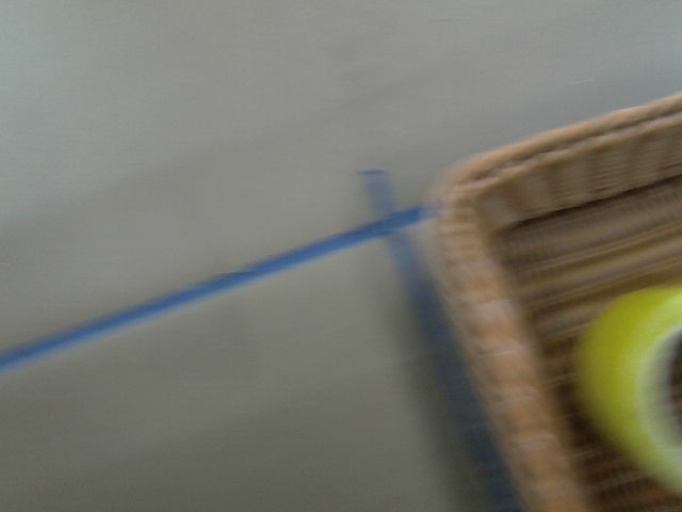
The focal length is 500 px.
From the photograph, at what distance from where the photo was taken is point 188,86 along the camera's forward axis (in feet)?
1.01

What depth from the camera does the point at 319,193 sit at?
0.30 meters

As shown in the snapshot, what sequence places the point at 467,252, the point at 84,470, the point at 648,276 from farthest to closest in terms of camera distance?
1. the point at 84,470
2. the point at 648,276
3. the point at 467,252

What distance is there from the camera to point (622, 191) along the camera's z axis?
0.28 m

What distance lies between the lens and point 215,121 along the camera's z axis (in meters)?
0.30

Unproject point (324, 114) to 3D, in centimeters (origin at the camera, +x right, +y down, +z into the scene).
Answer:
(-1.0, -8.8, 30.1)

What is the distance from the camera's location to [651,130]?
231 millimetres

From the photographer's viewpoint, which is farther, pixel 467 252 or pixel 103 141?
pixel 103 141

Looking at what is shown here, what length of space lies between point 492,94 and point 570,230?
3.67 inches

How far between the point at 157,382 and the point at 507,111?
26.5cm

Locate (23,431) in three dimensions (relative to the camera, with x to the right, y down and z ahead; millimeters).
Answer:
(-193, 105, 300)

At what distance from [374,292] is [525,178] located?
0.334 feet

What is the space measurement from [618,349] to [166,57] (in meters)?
0.31

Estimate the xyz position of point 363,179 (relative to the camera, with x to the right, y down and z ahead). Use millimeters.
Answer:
(13, -47, 295)

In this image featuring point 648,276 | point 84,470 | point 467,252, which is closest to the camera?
point 467,252

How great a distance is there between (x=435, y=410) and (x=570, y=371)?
0.255ft

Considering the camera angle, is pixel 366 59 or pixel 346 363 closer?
pixel 346 363

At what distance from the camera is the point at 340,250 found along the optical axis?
0.29 metres

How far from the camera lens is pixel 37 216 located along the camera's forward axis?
308 mm

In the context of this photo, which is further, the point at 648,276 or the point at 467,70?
the point at 467,70

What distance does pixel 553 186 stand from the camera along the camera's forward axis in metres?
0.26

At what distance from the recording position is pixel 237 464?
0.29 m

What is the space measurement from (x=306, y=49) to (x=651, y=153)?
0.661 feet
